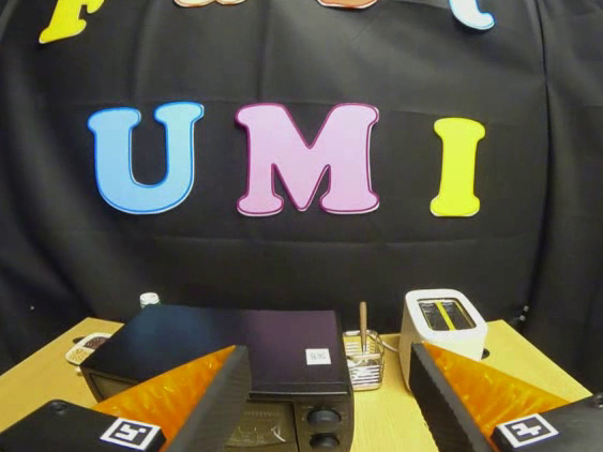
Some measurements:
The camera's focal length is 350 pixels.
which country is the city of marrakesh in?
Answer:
marrakesh is in morocco.
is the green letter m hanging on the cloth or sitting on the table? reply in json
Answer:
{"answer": "it's hanging on the cloth, but the m is pinkish purple, not green"}
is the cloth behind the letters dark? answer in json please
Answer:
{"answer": "yes"}
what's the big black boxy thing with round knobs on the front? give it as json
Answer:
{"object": "toaster oven"}
Depth comparison between the white toaster at (x=443, y=324) and point (x=287, y=59): which is farther? Reply in plain English.
Answer:
In this photo, of the white toaster at (x=443, y=324) and point (x=287, y=59), the more distant one is point (x=287, y=59).
